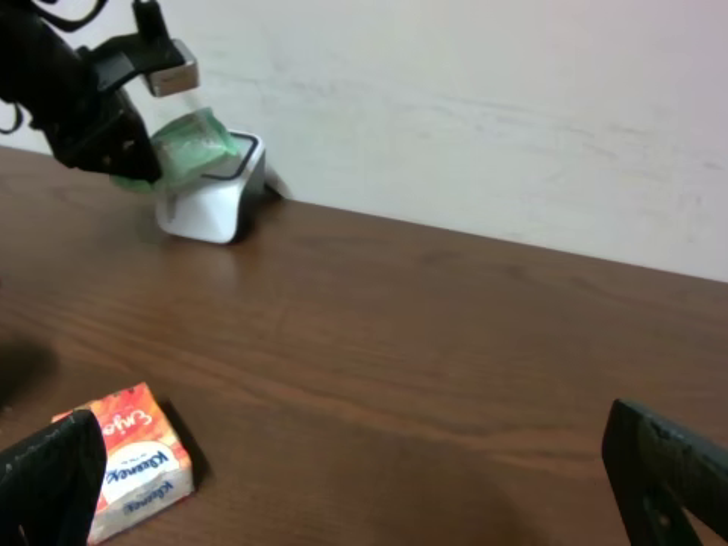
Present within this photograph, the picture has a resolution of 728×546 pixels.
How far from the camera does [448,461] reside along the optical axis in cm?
30.4

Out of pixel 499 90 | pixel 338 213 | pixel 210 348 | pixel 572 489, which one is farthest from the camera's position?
pixel 338 213

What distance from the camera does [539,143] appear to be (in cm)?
55.4

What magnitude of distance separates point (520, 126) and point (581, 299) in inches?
7.86

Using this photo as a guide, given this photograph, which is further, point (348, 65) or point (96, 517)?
point (348, 65)

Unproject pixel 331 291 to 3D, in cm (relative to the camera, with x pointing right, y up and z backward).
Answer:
(-3.0, -1.7, -45.5)

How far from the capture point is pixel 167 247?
19.11 inches

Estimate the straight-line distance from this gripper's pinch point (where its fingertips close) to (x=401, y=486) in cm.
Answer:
21.0

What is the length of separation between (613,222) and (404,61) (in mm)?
305

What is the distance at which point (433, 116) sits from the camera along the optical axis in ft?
1.83

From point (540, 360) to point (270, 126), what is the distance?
1.337 feet

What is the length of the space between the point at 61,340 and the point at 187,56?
0.788ft

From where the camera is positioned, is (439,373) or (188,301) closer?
(439,373)

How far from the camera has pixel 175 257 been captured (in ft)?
1.54

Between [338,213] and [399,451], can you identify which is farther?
[338,213]

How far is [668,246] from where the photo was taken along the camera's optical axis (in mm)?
584

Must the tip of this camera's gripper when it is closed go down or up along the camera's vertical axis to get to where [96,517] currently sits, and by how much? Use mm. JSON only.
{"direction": "down", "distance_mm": 78}

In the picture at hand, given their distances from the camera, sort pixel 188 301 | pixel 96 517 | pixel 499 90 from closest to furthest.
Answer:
pixel 96 517 → pixel 188 301 → pixel 499 90

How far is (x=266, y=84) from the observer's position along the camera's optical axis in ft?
1.88

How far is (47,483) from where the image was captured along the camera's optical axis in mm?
76

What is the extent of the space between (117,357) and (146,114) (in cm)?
39.5

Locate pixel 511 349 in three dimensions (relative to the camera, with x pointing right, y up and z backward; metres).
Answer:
(0.123, -0.064, -0.414)

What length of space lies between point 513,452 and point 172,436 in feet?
0.68

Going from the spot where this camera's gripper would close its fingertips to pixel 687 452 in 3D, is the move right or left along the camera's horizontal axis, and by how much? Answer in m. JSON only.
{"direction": "right", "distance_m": 0.052}

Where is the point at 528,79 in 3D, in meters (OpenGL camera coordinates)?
(0.174, 0.205, -0.524)

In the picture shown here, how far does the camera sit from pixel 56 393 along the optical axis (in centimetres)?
30.6

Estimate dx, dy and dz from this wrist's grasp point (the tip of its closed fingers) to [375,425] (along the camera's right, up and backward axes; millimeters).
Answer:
(11, -65, -226)
